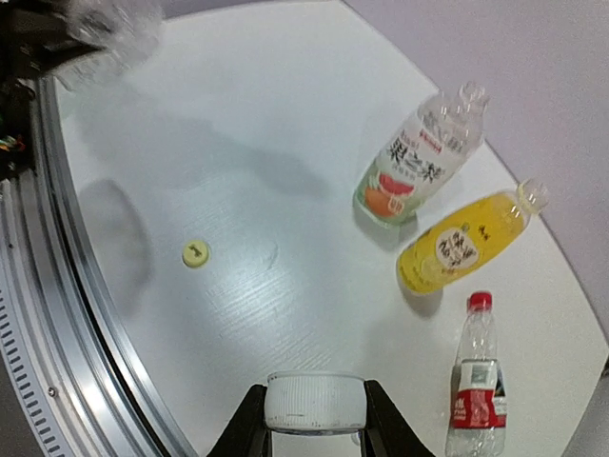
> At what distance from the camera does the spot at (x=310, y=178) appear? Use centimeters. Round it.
46 centimeters
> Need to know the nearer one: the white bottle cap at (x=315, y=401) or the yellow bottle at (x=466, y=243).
The white bottle cap
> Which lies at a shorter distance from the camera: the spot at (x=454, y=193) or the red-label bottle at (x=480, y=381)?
The red-label bottle at (x=480, y=381)
